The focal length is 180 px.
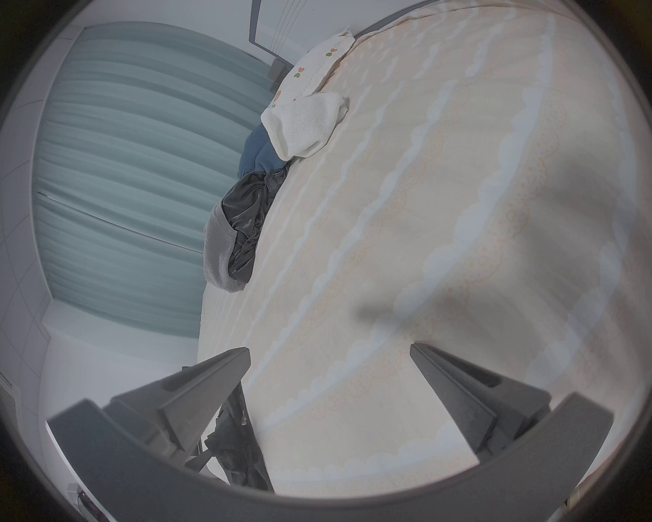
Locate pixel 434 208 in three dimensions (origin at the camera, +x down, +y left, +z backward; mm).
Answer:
(-35, -72, -102)

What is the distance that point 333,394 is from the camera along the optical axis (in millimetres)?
123

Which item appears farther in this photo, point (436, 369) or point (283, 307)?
point (283, 307)

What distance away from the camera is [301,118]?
0.230 metres

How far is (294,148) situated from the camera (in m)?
0.268

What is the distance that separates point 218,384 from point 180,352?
299.1 centimetres

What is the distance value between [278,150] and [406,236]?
0.892 feet

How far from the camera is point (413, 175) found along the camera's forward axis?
12.0cm

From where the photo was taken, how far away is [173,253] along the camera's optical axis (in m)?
1.394

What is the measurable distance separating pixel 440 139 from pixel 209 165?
159.3cm

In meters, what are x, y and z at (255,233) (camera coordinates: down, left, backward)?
(-0.065, 0.159, -0.384)

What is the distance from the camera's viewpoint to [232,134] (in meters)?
1.072

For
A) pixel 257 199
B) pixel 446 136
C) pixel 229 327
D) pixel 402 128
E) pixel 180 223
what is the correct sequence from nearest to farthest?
pixel 446 136
pixel 402 128
pixel 257 199
pixel 229 327
pixel 180 223

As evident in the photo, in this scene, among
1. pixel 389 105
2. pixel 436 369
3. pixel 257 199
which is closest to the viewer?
pixel 436 369

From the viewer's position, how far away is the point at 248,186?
14.04 inches

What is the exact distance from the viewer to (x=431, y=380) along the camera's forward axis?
0.217 feet

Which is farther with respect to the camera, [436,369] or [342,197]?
[342,197]

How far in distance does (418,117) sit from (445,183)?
0.087 meters

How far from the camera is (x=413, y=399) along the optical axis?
80 millimetres

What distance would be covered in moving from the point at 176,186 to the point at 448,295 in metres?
1.756

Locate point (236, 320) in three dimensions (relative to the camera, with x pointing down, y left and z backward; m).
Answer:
(0.139, 0.210, -0.375)

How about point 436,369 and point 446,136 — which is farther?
point 446,136

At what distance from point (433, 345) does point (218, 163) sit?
163.5 centimetres
